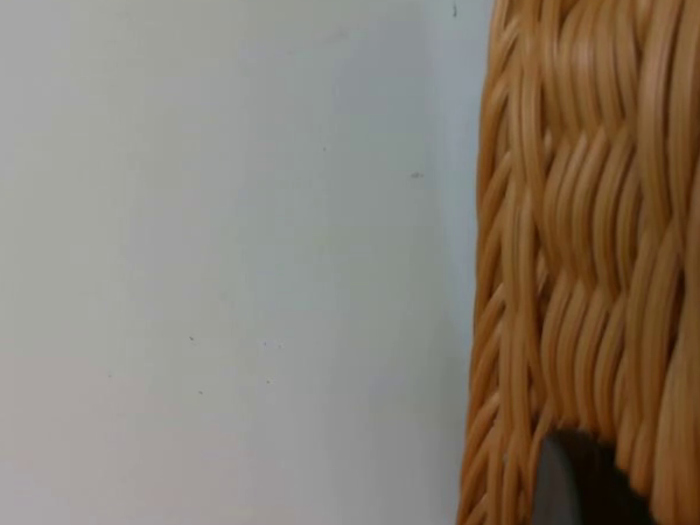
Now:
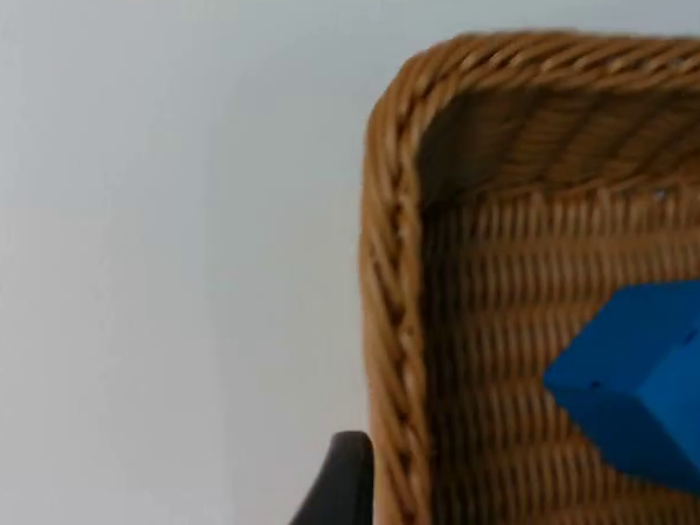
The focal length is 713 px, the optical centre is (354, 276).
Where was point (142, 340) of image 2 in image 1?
out of view
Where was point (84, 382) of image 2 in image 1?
out of view
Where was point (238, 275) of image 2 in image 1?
out of view
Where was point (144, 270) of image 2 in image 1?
out of view
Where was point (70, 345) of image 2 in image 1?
out of view
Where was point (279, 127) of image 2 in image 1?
out of view
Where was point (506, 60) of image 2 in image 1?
out of view
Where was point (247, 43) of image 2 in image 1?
out of view
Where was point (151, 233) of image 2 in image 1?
out of view
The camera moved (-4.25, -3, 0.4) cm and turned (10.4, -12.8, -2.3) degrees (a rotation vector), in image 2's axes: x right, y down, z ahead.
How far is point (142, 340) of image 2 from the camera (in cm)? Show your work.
Same point in image 1: out of view, so can't triangulate
Depth by eye ≈ 23.8 cm
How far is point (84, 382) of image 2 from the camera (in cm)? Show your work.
Same point in image 1: out of view, so can't triangulate
Depth by eye ≈ 23.3 cm
